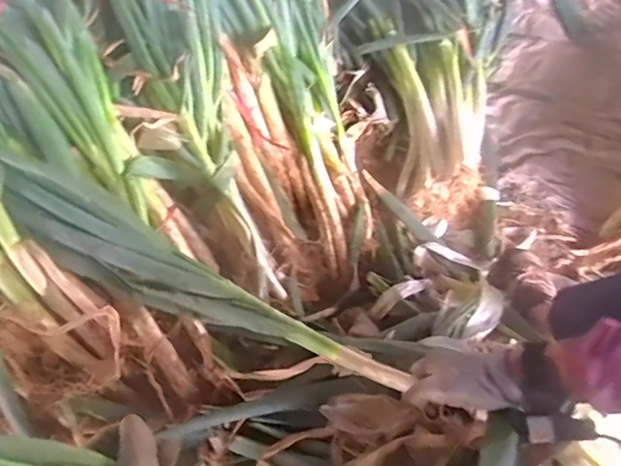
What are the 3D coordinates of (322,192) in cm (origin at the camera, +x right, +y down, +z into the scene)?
(2.4, -8.1, 95.8)

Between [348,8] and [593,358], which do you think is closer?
[593,358]

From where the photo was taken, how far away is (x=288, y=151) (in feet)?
3.114

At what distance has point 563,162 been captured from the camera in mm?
1088

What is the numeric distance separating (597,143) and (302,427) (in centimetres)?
95.7

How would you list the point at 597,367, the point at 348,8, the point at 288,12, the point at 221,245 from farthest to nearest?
the point at 348,8
the point at 288,12
the point at 221,245
the point at 597,367

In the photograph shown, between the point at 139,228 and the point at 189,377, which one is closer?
the point at 139,228

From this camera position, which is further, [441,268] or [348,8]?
[348,8]

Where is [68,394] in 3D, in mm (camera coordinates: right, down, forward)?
(-349, 233, 705)

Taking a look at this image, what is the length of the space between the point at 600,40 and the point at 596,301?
1.115 metres

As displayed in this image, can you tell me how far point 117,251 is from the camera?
0.725 metres

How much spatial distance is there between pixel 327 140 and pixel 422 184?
22.4 centimetres

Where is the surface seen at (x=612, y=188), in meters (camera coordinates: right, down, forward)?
(0.676, -0.099, 1.053)

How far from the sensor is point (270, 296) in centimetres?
84.7

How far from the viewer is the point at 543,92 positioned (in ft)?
4.183

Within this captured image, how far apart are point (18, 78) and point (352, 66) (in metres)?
0.771

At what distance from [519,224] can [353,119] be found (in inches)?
17.61

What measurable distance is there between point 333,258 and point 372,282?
4.42 inches

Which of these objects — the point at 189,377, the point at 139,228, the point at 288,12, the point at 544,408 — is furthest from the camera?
the point at 288,12

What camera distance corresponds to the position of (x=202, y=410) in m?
0.753

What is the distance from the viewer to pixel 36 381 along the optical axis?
2.353 feet

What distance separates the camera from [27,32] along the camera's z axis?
72.0cm

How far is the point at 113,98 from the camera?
841 millimetres
